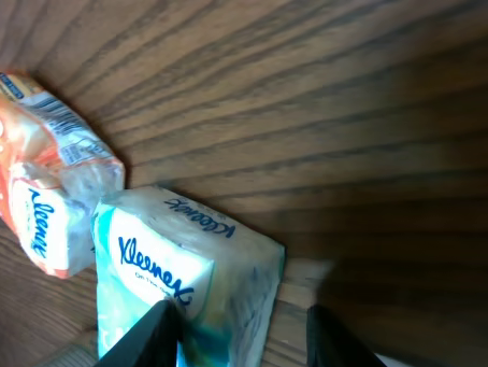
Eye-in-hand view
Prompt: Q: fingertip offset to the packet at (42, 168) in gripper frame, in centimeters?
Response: left by 6.8; up by 3.1; forward by 3.4

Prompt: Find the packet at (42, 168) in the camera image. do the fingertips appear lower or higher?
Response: lower

